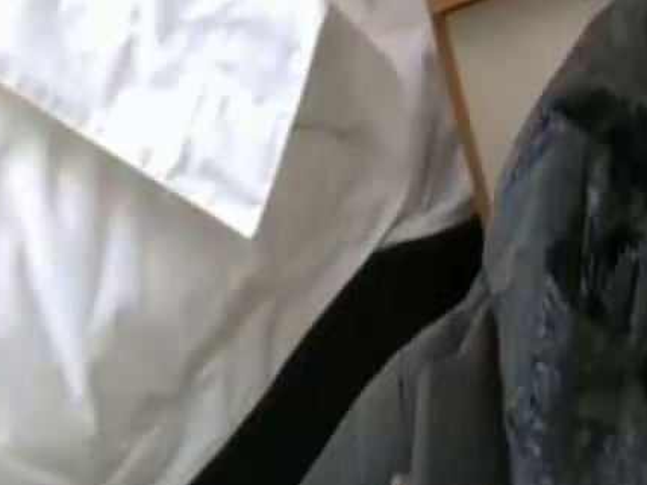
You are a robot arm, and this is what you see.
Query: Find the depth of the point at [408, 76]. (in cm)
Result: 66.1 centimetres or so.
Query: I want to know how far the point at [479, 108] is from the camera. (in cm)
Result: 60.7 centimetres.
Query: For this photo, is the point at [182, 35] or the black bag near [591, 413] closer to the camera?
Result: That would be the black bag near [591, 413].
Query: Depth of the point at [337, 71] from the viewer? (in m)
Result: That's 0.454 metres.
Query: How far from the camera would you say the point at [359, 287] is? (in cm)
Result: It's 62.4 centimetres away.
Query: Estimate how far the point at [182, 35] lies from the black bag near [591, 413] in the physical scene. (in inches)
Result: Around 11.9 inches, point to point.
